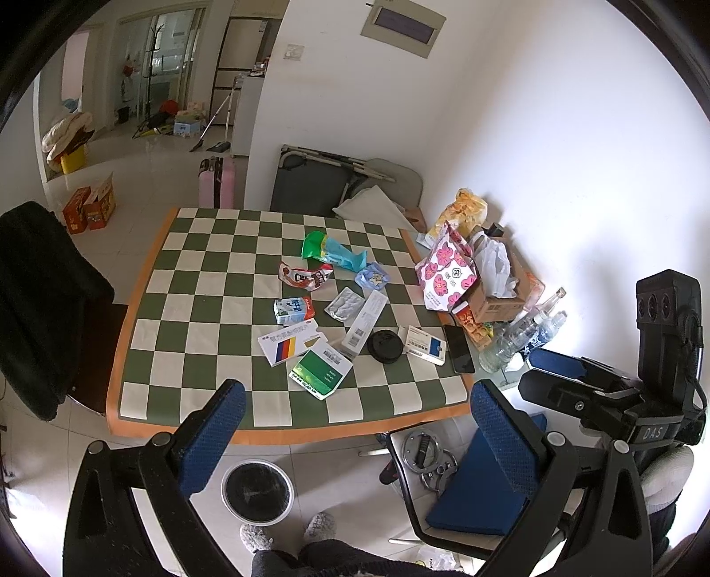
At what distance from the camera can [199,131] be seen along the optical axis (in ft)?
8.528

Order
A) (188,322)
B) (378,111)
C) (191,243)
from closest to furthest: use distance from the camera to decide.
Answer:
(188,322), (191,243), (378,111)

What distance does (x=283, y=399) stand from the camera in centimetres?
50.6

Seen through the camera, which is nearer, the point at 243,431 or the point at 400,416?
the point at 243,431

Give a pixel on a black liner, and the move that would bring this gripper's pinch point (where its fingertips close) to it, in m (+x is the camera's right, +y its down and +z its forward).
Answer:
[258,493], offset (-0.390, 0.722, 0.695)

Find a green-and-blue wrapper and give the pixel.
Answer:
(333, 253)

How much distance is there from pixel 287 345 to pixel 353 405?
0.193m

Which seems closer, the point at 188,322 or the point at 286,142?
the point at 188,322

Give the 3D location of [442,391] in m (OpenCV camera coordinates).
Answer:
(0.216, 0.226, 0.637)

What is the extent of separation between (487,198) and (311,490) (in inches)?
57.73

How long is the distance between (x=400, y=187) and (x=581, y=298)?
114.7 centimetres

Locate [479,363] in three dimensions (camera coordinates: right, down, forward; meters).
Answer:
(0.363, 0.183, 0.735)

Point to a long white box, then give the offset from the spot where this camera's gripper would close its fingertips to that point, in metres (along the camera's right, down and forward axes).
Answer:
(365, 318), offset (0.022, 0.005, 0.534)

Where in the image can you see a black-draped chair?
[40,302]

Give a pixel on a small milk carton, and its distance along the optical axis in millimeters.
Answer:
[292, 310], 615 millimeters

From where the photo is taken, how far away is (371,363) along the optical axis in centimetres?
62.7

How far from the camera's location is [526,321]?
0.712 meters

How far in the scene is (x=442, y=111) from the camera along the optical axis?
3.921 feet

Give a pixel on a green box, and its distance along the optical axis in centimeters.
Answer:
(321,371), 49.0 centimeters

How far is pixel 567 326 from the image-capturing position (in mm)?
662

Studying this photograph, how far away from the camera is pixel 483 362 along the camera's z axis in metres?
0.731

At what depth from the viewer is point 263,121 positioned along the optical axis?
1.155 metres

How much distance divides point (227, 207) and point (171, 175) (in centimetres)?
119.2
